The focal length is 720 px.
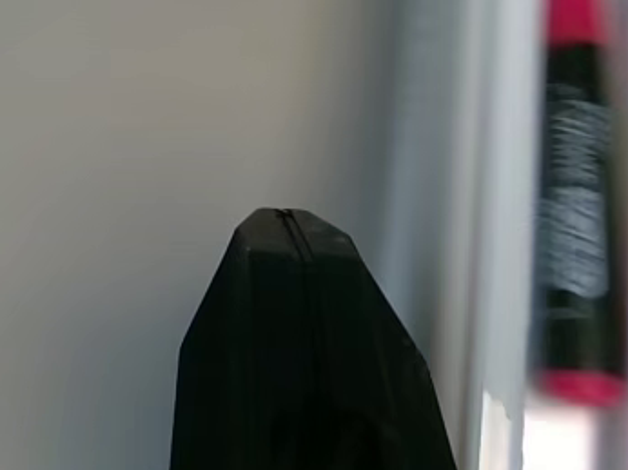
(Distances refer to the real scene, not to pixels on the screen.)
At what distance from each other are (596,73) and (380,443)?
15.0cm

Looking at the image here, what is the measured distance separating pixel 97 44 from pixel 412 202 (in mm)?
113

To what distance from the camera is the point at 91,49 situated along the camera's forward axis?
224mm

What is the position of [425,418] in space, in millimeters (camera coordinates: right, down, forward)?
(11, 19, 77)

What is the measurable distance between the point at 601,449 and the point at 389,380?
11.4cm

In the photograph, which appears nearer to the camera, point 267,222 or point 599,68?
point 267,222

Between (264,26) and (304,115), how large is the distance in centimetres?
3.4

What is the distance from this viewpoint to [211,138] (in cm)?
20.9

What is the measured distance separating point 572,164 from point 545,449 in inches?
2.67

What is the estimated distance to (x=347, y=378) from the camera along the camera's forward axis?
0.08m

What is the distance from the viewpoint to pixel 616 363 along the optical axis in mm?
175

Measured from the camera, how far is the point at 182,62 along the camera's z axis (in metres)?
0.22

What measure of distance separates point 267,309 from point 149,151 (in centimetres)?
13.4

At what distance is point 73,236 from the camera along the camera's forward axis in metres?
0.20

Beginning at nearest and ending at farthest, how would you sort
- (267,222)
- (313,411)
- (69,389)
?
(313,411), (267,222), (69,389)

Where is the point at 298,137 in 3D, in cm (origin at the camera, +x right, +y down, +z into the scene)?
(-0.5, -2.8, 20.7)

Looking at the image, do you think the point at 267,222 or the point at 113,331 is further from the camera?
the point at 113,331

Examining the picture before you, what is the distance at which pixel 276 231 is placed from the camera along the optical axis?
0.335 feet

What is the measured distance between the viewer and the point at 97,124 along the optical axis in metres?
0.21

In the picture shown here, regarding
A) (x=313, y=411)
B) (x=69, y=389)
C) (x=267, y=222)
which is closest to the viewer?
(x=313, y=411)

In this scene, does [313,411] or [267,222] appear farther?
[267,222]

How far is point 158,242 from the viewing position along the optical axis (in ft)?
0.65

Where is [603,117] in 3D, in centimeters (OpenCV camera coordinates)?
(7.1, -2.9, 18.6)
